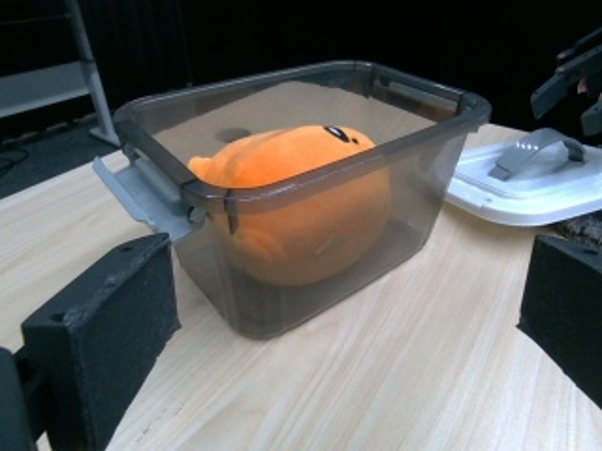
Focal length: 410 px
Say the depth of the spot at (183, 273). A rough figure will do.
33 cm.
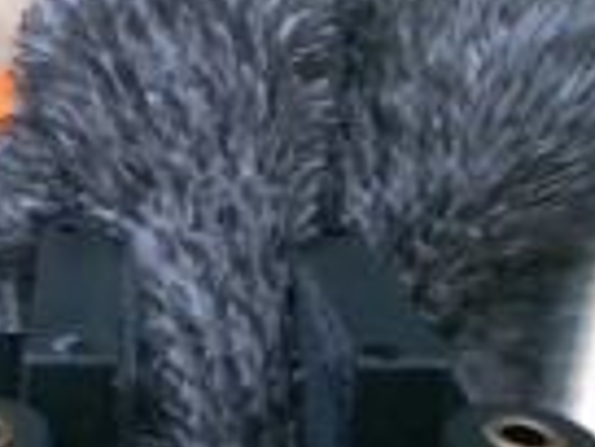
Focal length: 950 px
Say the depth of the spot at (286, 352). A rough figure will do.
9 cm.
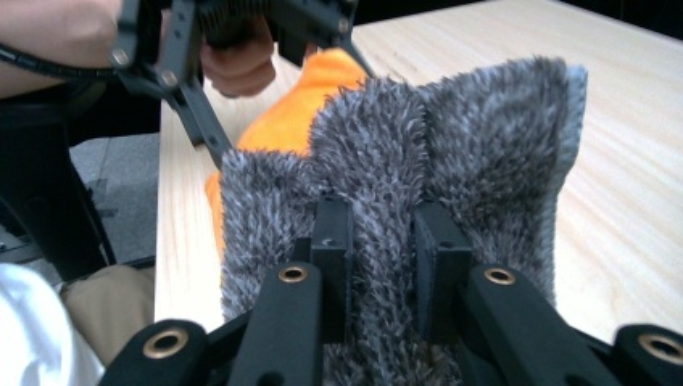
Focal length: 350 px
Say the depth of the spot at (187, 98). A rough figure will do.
15 cm.
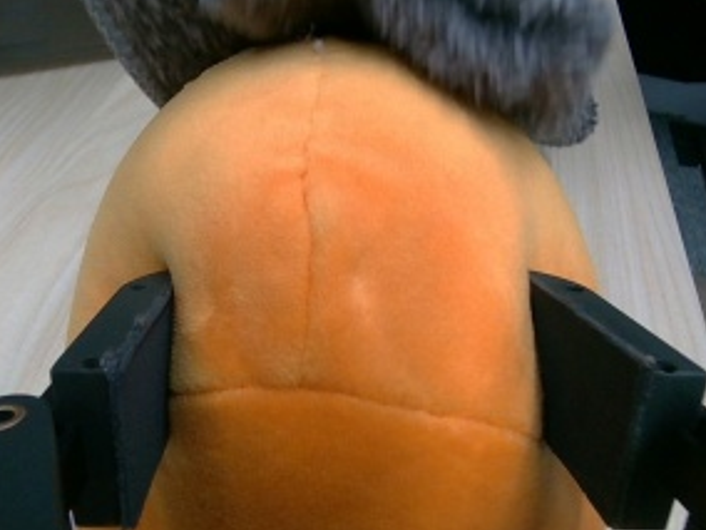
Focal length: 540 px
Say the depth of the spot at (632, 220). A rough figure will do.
23 cm.
